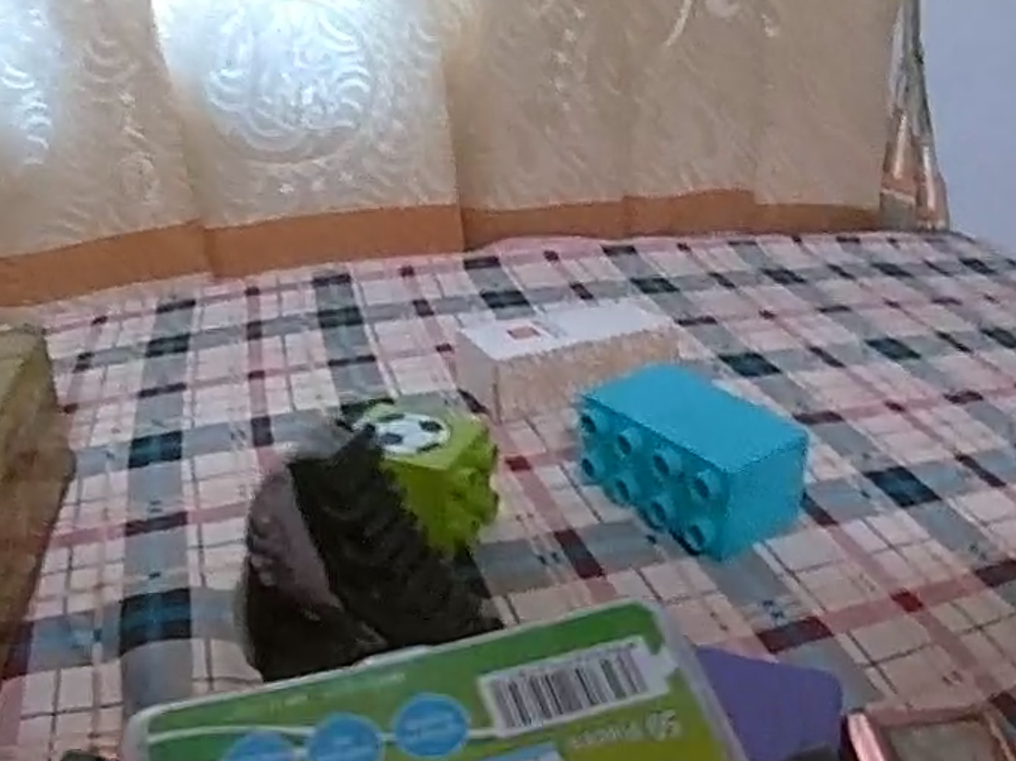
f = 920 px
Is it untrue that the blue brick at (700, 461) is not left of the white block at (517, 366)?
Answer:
No.
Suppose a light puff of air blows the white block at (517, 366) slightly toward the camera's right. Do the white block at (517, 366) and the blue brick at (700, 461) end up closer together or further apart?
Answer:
Closer together.
